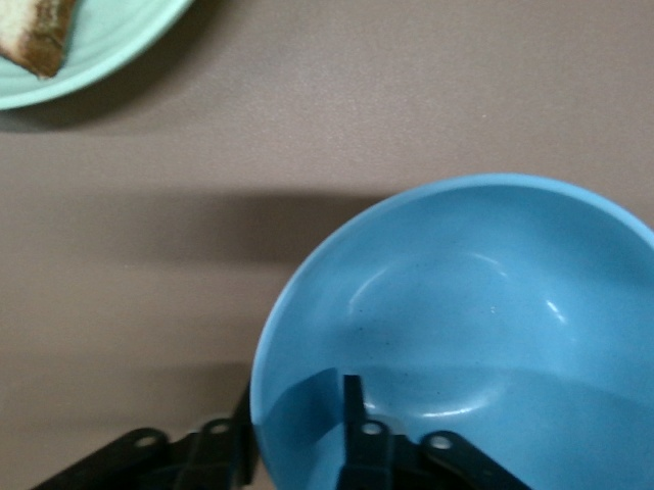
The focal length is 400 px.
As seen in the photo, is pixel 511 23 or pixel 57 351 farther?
pixel 57 351

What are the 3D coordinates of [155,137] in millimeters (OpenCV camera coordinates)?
(-66, -43, 150)

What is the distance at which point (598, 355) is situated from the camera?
0.139 m

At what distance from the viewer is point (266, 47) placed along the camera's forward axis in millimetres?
144

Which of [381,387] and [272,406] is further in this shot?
[381,387]

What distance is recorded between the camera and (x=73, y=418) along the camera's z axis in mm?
173

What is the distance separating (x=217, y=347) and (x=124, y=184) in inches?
2.97

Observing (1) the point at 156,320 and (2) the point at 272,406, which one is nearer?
(2) the point at 272,406

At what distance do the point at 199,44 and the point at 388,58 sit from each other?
2.73 inches

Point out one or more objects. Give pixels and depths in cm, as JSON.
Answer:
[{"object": "blue bowl", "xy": [470, 326], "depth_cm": 15.5}]

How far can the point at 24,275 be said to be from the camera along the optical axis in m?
0.160

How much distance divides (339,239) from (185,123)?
3.22 inches

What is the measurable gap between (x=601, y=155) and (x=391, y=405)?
129 mm

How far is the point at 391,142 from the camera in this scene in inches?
5.93

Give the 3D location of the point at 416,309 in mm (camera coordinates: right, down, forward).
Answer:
(34, 24, 155)

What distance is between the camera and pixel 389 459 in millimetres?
103

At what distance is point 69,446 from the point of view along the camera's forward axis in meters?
0.176

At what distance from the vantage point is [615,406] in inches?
5.38
